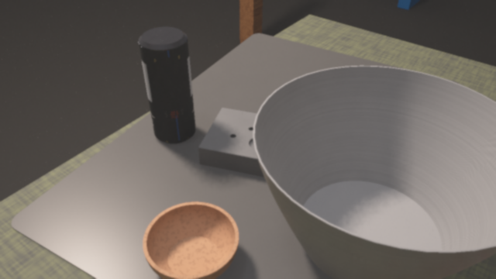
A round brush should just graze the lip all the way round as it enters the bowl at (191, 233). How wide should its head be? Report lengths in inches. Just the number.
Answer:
3.1
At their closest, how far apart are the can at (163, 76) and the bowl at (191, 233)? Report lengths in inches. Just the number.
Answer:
5.1
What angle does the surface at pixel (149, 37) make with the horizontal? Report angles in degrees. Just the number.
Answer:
0
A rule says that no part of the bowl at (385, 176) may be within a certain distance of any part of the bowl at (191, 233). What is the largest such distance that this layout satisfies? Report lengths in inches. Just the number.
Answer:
1.7
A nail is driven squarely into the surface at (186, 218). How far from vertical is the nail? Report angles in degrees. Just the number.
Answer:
62
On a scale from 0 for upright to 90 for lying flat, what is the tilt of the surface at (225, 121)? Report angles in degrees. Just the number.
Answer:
90
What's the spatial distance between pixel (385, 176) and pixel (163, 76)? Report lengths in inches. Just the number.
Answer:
10.5
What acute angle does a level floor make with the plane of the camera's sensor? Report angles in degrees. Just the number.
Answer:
51
